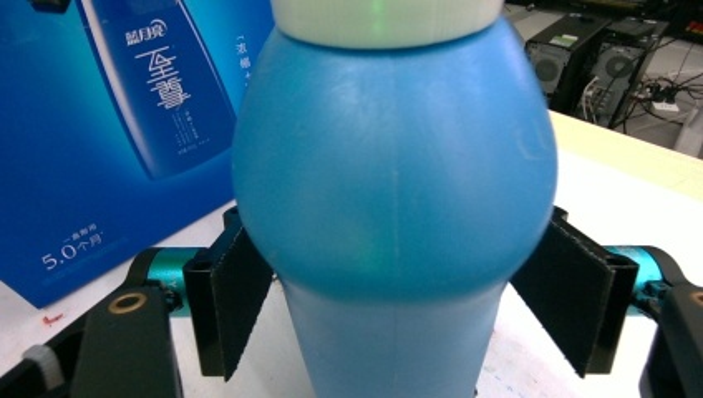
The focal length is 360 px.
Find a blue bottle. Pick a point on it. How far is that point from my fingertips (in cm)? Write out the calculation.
Where the fingertips would meet: pixel (379, 226), depth ≈ 11.2 cm
Blue bottle: pixel (161, 78), depth ≈ 19.9 cm
Forward = object depth - fingertip depth = 19.9 - 11.2 = 8.7 cm
Right of the fingertips ≈ -11.4 cm
Down from the fingertips ≈ -7.6 cm
Distance = √(forward² + right² + down²) = √(8.7² + (-11.4)² + (-7.6)²) = 16.2 cm
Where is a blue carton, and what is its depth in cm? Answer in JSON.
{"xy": [125, 70], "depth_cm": 18.6}
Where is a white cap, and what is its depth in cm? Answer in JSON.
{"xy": [347, 24], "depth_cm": 4.8}
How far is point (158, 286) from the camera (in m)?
0.077
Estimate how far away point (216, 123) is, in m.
0.235
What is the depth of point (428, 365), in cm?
7.3
